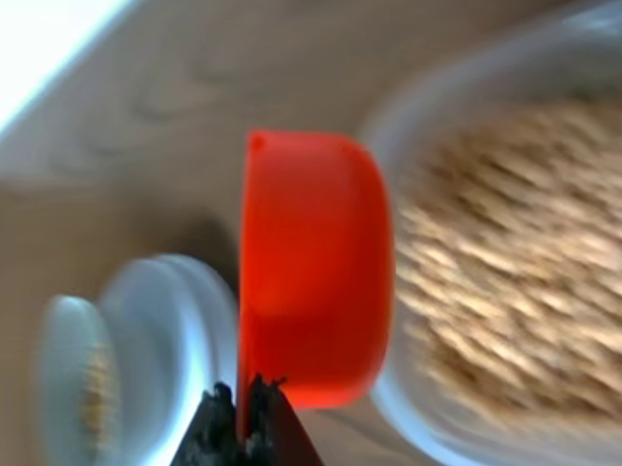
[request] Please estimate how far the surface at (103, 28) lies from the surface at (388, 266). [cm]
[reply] 50.5 cm
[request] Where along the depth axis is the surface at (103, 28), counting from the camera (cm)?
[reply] 51.8 cm
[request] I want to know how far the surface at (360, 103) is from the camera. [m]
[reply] 0.286 m
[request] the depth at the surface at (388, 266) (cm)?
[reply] 11.0 cm
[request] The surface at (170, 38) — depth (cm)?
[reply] 42.3 cm
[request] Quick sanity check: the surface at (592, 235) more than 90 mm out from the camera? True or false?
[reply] true
